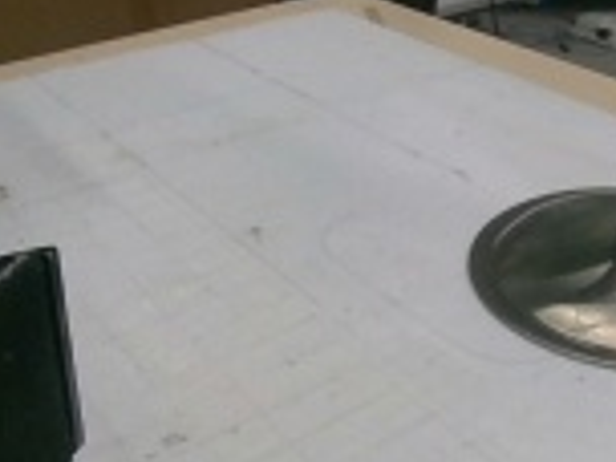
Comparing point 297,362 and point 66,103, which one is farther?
point 66,103

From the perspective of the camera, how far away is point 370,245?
1.370 feet

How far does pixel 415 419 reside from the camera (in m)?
0.311

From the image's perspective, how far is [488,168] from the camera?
0.480m

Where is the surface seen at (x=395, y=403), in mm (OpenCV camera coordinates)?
(32, 63, 319)

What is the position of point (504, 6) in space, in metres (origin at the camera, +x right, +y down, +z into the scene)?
(0.693, -0.789, 3.045)

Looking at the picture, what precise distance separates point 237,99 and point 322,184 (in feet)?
0.475

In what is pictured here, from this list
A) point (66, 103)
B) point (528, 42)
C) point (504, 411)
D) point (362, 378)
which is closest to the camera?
point (504, 411)

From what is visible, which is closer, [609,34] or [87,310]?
[87,310]

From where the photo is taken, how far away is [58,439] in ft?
0.291

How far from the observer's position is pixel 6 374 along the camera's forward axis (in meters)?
0.080

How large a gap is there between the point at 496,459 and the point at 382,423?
4.3 centimetres

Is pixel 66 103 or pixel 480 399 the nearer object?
pixel 480 399

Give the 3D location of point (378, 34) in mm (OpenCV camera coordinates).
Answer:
(58, -156, 700)

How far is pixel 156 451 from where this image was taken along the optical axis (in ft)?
1.013

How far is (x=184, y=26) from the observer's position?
2.545 feet

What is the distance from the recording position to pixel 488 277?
1.252 feet

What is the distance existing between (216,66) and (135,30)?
151.9 centimetres

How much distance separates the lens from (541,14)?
3.014m

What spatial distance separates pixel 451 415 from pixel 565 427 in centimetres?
4.0

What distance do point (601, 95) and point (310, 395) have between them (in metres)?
0.337

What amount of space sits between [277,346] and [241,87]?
300 mm

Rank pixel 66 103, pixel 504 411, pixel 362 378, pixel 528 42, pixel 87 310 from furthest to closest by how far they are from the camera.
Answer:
pixel 528 42
pixel 66 103
pixel 87 310
pixel 362 378
pixel 504 411
